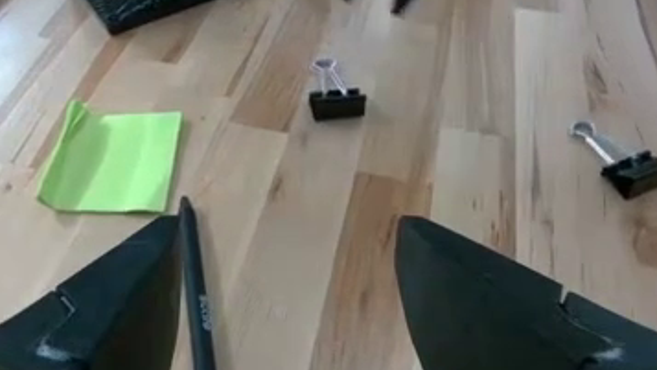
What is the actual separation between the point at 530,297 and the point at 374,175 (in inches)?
10.76

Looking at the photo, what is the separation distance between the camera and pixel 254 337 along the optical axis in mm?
281

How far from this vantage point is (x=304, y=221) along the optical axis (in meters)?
0.33

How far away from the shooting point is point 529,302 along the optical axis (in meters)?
0.08

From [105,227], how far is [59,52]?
0.17 metres

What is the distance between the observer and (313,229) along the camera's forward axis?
323 millimetres

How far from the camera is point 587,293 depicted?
31.2cm

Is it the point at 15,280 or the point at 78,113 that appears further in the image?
the point at 78,113

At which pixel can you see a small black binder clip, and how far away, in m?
[335, 98], 0.372 m

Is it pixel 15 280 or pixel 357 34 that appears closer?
pixel 15 280

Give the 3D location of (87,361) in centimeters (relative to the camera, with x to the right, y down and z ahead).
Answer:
(-2.4, 1.8, 5.8)

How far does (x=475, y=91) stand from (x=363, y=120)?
81 millimetres

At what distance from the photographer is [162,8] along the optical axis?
432mm

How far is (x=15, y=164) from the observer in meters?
0.34

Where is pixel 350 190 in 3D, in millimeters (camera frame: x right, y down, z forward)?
(11, 3, 342)

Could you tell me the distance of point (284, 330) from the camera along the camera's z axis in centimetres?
28.6

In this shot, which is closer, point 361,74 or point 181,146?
point 181,146

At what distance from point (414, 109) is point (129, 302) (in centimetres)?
33.4
